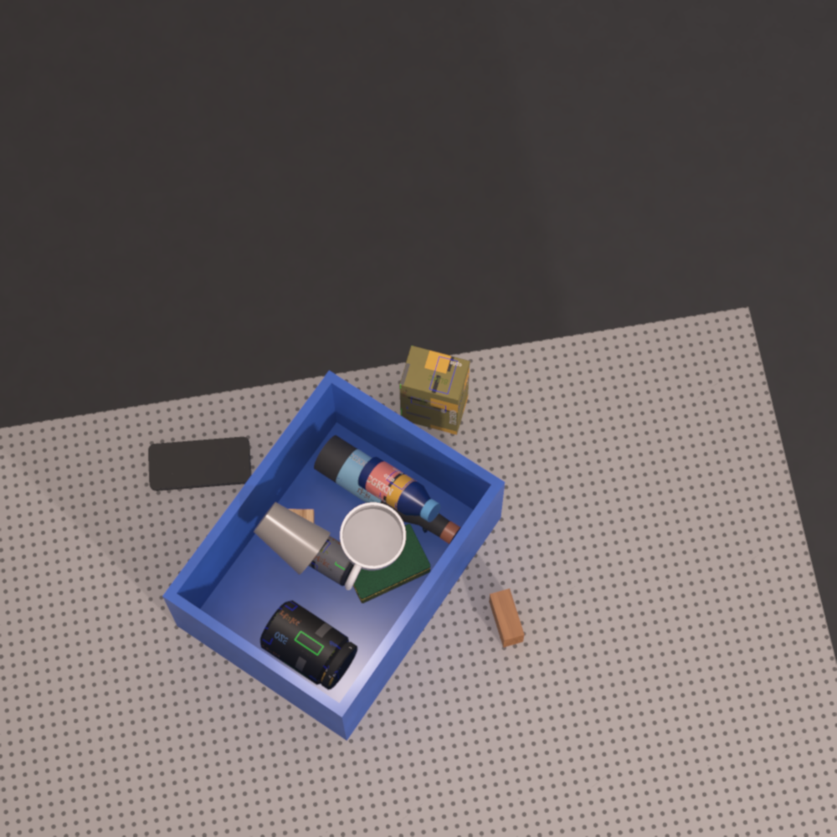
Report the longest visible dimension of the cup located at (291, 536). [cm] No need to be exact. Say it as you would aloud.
Nine centimetres.
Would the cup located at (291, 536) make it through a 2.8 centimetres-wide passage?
No.
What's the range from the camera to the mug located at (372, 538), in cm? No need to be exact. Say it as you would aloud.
Two hundred eighty-seven centimetres.
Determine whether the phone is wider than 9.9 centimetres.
No.
